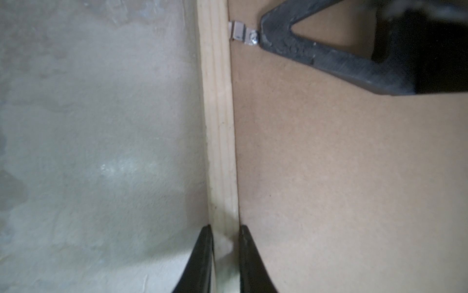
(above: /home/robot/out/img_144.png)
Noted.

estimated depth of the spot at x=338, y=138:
4.0 in
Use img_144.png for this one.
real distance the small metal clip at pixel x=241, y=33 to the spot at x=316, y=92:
2.1 in
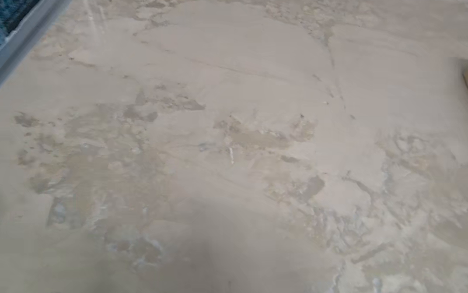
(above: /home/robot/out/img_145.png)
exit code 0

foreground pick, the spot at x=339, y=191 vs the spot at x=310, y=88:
the spot at x=339, y=191
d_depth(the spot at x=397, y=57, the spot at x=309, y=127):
2.1 in
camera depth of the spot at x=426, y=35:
11.5 in
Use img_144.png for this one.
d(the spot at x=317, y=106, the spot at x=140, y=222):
4.7 in
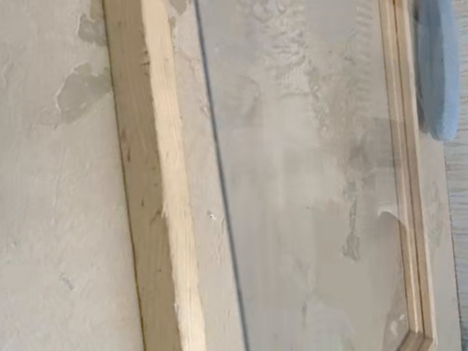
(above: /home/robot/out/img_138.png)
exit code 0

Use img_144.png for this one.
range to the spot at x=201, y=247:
2.7 in
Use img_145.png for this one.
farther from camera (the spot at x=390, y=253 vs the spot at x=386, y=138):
the spot at x=386, y=138
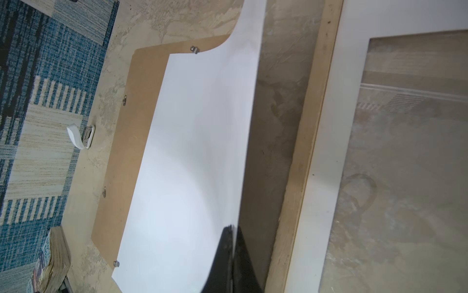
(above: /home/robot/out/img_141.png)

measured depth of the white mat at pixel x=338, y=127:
5.8 in
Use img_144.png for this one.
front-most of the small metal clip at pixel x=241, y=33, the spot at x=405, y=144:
the small metal clip at pixel x=241, y=33
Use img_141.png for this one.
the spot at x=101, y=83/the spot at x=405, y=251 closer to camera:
the spot at x=405, y=251
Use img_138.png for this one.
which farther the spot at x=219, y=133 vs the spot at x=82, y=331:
the spot at x=219, y=133
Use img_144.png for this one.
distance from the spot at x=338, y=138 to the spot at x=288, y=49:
2.4 in
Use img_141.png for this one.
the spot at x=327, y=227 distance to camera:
5.7 in
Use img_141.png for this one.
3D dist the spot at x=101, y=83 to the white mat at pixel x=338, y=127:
21.7 in
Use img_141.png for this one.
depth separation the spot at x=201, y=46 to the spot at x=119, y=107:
4.7 in
